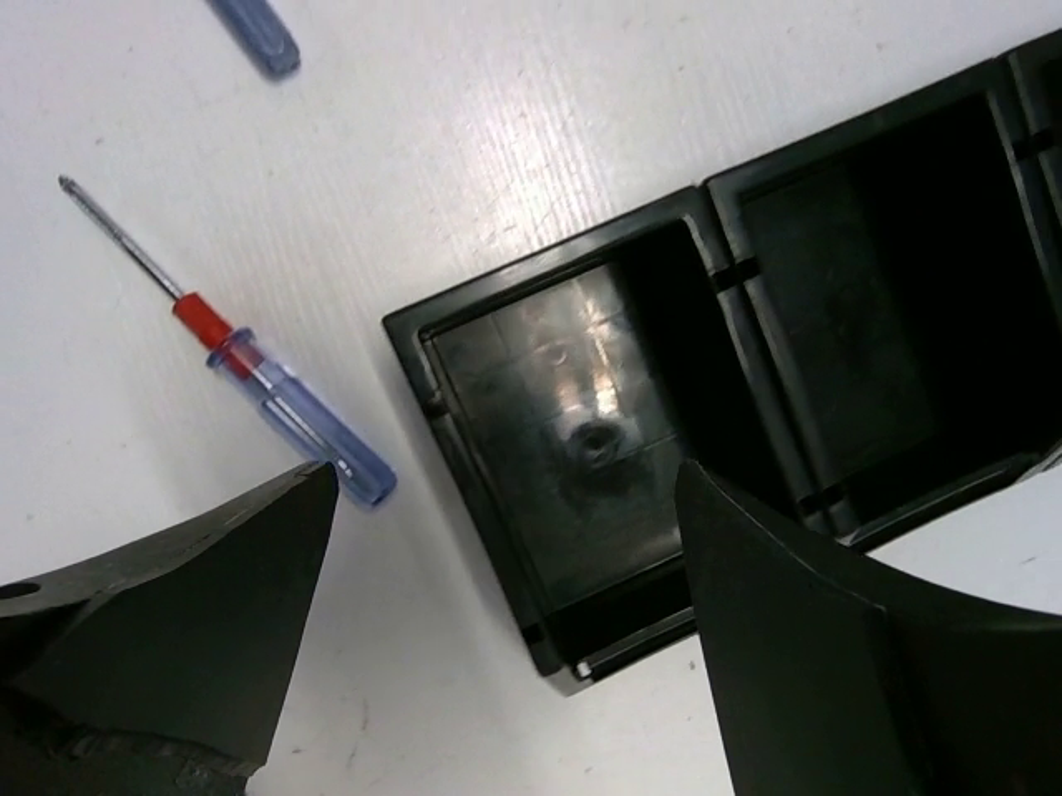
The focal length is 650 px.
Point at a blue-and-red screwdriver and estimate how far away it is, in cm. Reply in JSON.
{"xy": [292, 410], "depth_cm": 28.1}
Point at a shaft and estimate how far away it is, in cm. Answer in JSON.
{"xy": [75, 191], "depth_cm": 27.5}
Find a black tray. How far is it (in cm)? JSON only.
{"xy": [823, 324], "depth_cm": 31.3}
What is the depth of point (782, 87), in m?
0.302
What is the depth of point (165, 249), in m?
0.282
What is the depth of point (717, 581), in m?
0.119
